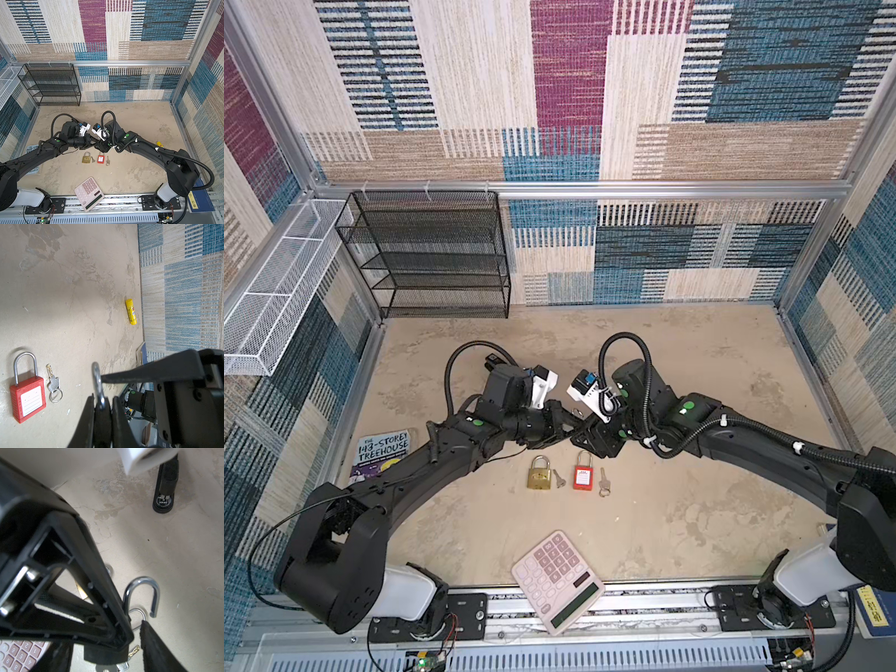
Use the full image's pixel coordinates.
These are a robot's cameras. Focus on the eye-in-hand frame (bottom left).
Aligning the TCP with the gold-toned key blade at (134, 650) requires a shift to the right.
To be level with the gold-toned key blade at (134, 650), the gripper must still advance 63 mm.
